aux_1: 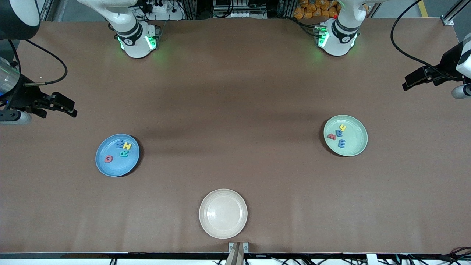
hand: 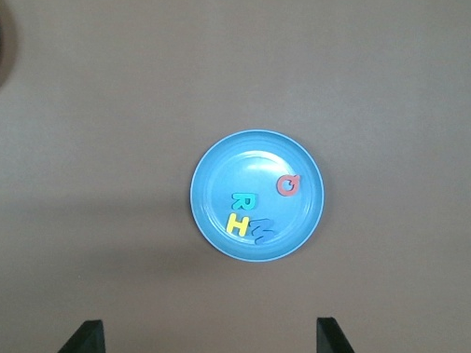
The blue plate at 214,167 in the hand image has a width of 8 in.
